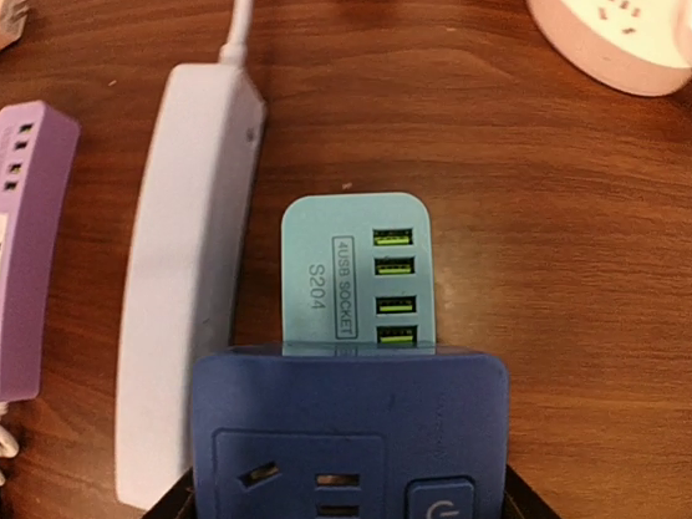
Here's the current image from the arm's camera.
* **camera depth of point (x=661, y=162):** 0.153 metres.
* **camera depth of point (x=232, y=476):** 0.066 metres.
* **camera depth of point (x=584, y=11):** 0.137 metres.
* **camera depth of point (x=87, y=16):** 0.209 metres.
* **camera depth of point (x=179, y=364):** 0.128 metres.
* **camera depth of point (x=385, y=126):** 0.172 metres.
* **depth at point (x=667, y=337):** 0.145 metres.
